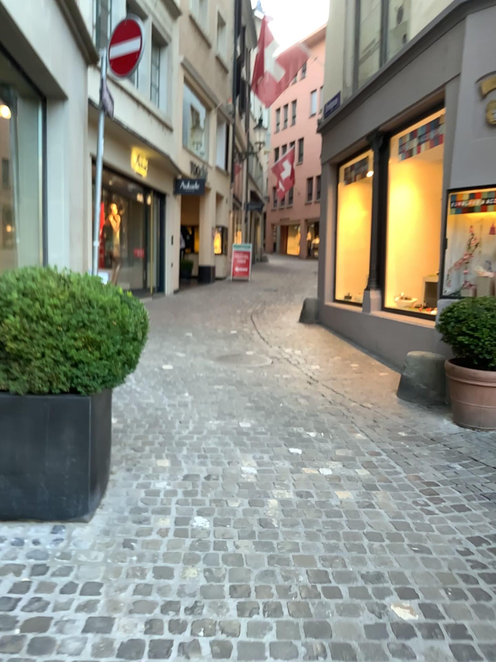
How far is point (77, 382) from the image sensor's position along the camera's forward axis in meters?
2.44

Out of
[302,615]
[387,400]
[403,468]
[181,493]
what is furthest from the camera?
[387,400]

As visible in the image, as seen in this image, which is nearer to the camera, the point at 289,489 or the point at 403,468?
the point at 289,489

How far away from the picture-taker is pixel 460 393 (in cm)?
422

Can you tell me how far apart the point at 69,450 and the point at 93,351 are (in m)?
0.48

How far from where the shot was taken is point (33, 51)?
12.5 ft

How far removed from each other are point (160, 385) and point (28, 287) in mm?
2508

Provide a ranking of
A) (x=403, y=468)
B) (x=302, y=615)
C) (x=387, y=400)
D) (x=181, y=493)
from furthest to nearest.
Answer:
(x=387, y=400)
(x=403, y=468)
(x=181, y=493)
(x=302, y=615)

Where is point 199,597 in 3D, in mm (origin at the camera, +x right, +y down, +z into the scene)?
(-177, 1007, 2043)

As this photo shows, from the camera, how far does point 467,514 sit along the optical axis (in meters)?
2.83

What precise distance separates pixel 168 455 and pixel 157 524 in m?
0.85

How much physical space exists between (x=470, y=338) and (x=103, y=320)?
280cm

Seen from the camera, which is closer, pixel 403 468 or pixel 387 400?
pixel 403 468

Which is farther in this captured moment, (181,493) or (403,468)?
(403,468)

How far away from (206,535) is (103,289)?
4.07 feet

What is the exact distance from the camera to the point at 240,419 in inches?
164

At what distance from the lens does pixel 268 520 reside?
8.70 feet

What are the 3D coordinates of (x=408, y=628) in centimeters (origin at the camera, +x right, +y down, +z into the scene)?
(57, 107, 195)

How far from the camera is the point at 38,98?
4.59m

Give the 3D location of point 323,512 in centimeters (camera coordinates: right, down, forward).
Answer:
(38, 94, 277)

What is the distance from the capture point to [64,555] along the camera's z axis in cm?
227

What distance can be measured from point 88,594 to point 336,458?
74.1 inches

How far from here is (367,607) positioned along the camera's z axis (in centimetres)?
205
